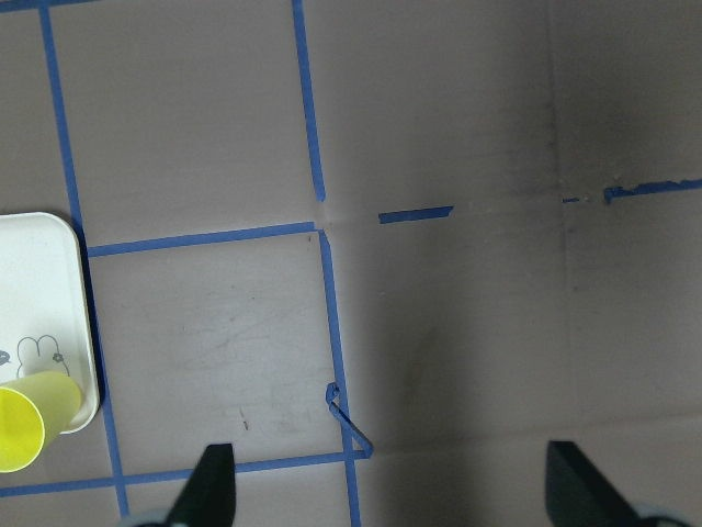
[request] From where this photo was taken, how far away is point 338,188, in centimetres? Leave out the unit.
[reply] 49.9
[request] In the actual world, point 51,501 is how far from point 365,309, in centimetres? Leave out the unit.
[reply] 38.8
[request] Let me check the distance from point 509,238 to point 338,188. In centimetres, please. Leave out the unit.
[reply] 17.7
[request] Let me check the distance from point 119,177 to point 477,166. In centimetres, please. Leave out the unit.
[reply] 35.1
